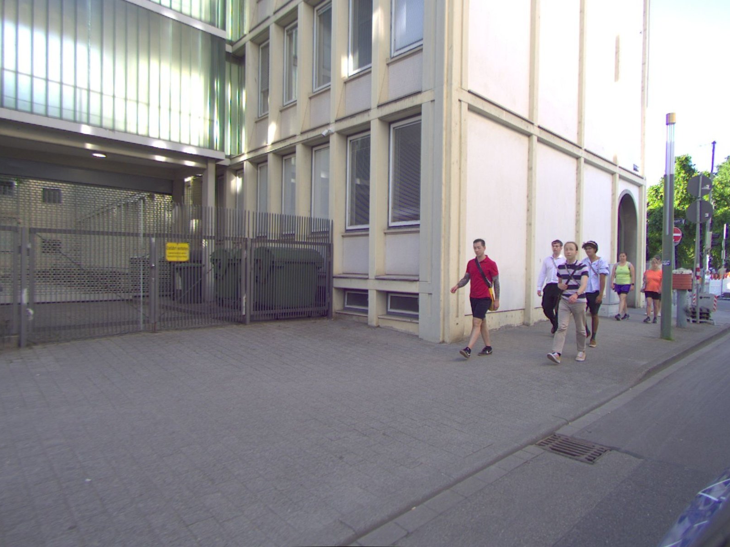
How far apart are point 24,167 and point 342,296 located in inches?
369

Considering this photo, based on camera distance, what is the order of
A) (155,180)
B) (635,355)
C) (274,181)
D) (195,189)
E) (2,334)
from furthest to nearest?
(195,189)
(155,180)
(274,181)
(635,355)
(2,334)

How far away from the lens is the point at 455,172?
7902 millimetres

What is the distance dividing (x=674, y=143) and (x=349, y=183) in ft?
21.9

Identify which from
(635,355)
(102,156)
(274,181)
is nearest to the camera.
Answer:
(635,355)

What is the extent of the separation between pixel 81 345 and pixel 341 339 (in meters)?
3.83

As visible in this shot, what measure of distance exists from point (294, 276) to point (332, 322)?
120 cm

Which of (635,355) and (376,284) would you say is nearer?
(635,355)

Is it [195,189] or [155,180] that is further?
[195,189]

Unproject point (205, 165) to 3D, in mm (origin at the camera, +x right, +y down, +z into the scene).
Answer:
(-4504, -2936, 12563)

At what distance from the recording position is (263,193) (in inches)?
502

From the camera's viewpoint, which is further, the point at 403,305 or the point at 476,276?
the point at 403,305

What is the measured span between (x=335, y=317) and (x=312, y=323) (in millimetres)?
1079

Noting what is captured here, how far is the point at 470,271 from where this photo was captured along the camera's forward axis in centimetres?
732

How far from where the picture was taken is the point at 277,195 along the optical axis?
468 inches

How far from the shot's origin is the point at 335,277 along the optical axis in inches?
391

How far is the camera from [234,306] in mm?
8251

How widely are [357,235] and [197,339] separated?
162 inches

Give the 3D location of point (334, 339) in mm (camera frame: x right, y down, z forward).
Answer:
(-522, 1061, 7566)

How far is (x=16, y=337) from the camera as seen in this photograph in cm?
600

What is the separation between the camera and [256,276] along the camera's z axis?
8553 mm

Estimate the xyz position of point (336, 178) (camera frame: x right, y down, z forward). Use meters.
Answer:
(-0.63, -2.03, 9.94)

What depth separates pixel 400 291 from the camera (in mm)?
8979
